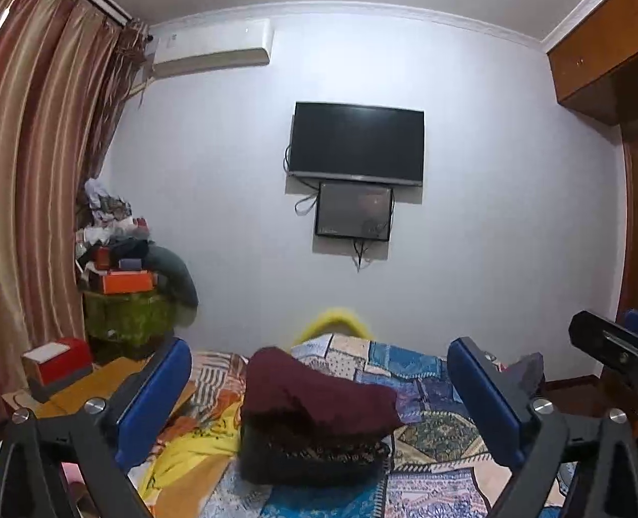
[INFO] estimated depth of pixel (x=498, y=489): 0.4 m.
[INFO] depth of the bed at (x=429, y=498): 0.4 m.
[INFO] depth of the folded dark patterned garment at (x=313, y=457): 0.4 m.
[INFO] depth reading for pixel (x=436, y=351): 1.6 m.
